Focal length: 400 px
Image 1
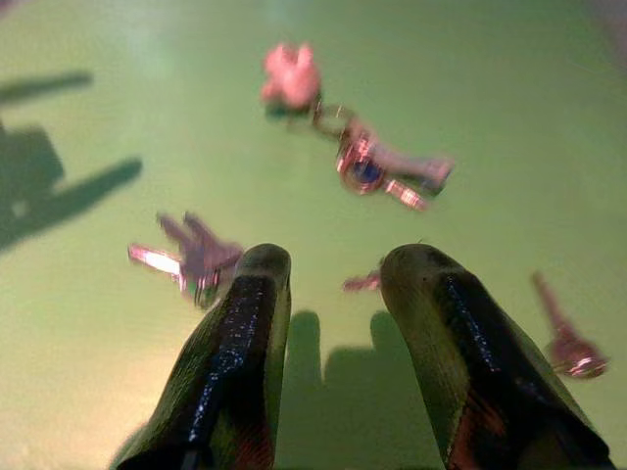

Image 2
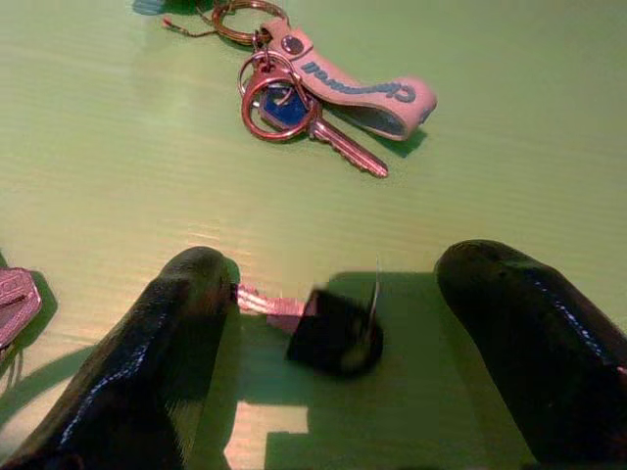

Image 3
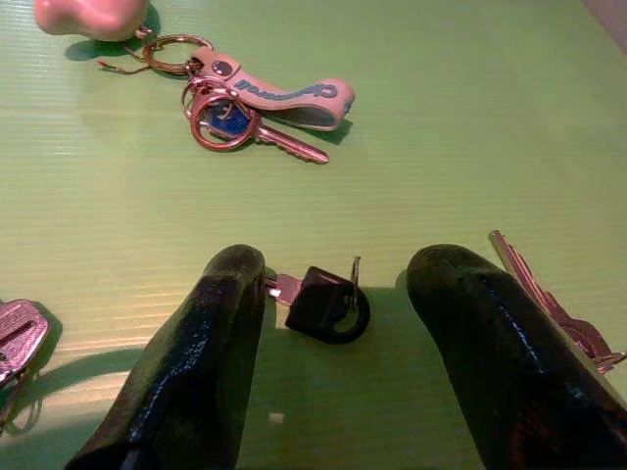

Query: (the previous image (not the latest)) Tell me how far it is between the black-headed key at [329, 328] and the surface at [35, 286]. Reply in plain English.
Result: ~7.4 centimeters
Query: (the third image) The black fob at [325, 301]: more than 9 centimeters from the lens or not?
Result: Yes
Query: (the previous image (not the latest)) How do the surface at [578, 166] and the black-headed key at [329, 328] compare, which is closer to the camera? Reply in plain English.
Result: That's the black-headed key at [329, 328].
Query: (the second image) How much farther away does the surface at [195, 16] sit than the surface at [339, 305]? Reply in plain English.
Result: It's 4.2 centimeters deeper.
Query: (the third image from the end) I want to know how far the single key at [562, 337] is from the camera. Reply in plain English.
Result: Roughly 19.1 centimeters from the viewpoint.
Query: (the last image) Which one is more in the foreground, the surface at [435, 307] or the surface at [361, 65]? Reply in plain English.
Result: The surface at [435, 307] sits closer.
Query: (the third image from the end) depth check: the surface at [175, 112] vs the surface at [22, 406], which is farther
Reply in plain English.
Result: The more distant is the surface at [175, 112].
